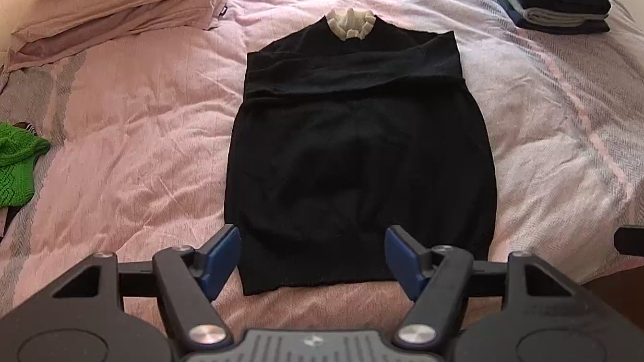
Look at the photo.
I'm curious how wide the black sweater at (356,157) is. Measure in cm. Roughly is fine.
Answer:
Somewhere near 40 cm.
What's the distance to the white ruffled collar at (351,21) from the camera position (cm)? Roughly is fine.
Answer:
69 cm or so.
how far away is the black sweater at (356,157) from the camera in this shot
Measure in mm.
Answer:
The depth is 511 mm.
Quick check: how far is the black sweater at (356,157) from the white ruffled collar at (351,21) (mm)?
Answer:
That's roughly 325 mm.
